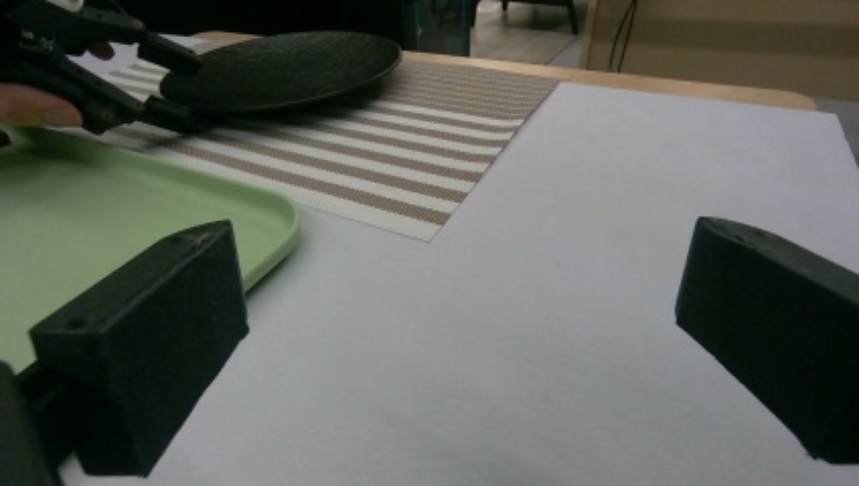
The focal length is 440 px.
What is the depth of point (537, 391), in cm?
15.5
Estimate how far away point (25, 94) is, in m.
0.273
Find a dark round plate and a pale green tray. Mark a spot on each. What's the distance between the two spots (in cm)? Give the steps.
Dark round plate: pixel (272, 73), depth ~ 42.0 cm
Pale green tray: pixel (96, 199), depth ~ 26.5 cm
Difference across the image ~ 14.6 cm
Depth difference = 42.0 - 26.5 = 15.5 cm
Total distance = sqrt(difference across the image**2 + depth difference**2) = sqrt(14.6**2 + 15.5**2) = 21.3 cm
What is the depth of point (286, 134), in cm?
32.7
